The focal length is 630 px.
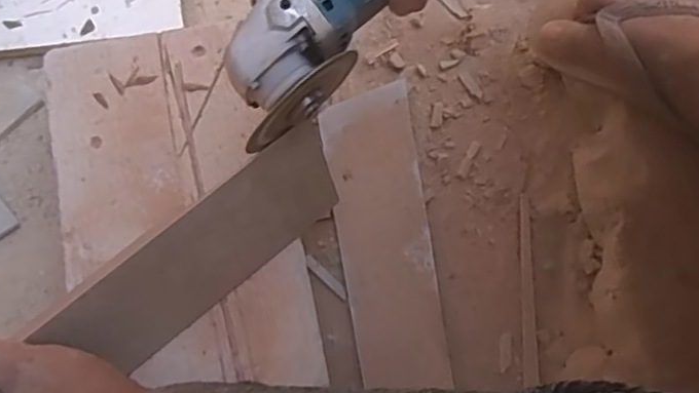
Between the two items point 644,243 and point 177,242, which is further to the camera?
point 644,243

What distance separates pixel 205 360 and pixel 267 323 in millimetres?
58

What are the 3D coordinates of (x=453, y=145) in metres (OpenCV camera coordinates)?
(0.101, -0.050, 0.629)

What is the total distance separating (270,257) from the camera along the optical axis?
1.696ft

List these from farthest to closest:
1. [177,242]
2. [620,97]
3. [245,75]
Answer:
[620,97]
[177,242]
[245,75]

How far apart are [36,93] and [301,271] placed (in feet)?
1.07

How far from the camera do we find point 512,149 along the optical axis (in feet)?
2.06

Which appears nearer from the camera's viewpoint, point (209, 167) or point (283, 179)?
point (283, 179)

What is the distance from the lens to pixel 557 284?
0.59 metres

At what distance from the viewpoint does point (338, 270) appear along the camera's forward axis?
23.51 inches

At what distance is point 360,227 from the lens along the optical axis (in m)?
0.59

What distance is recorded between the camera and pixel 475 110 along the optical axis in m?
0.64

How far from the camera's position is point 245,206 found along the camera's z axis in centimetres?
44.3

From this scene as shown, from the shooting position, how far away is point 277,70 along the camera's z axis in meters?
0.38

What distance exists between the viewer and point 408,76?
0.64 metres

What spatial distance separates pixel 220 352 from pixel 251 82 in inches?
9.23

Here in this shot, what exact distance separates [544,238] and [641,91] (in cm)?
15.2

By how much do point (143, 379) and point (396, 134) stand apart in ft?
1.06

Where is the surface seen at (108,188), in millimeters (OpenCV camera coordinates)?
(-204, -7, 527)

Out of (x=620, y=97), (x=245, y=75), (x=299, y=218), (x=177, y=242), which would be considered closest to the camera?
(x=245, y=75)

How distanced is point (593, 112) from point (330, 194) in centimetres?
27.7

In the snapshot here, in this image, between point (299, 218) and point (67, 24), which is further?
point (67, 24)

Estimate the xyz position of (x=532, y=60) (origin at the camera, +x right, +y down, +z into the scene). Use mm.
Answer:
(180, -134, 639)
